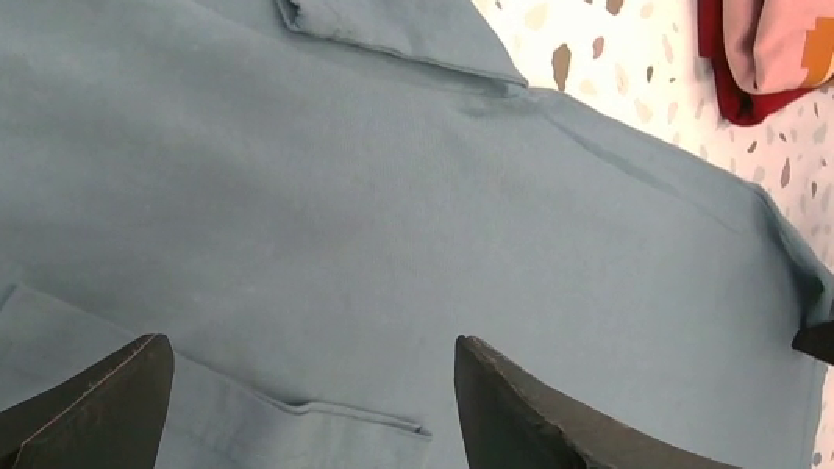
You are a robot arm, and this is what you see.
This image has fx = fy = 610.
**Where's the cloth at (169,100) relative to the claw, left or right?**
left

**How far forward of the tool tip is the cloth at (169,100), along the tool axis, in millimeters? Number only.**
94

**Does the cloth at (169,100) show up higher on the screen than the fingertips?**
yes

